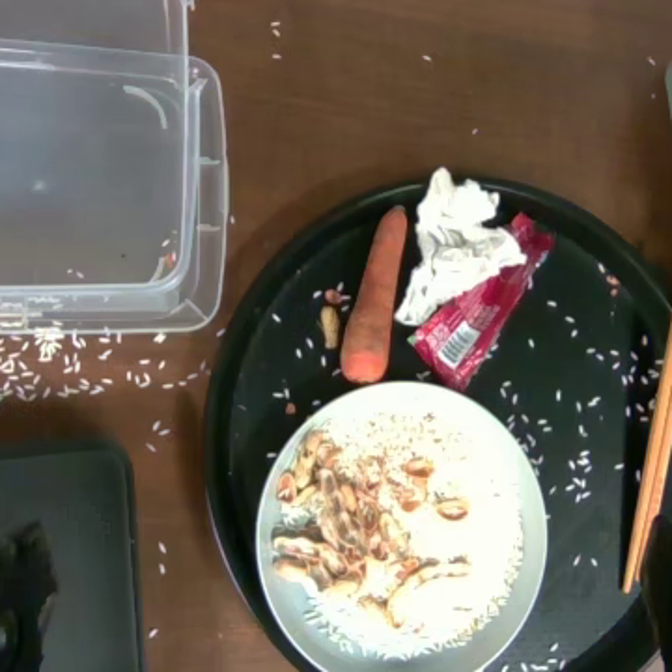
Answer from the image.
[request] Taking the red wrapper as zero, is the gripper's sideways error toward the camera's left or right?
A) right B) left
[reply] B)
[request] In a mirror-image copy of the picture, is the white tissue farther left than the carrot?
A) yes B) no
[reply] A)
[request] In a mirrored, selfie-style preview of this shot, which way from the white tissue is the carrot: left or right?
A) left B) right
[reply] B)
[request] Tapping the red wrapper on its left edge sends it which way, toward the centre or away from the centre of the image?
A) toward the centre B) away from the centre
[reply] B)
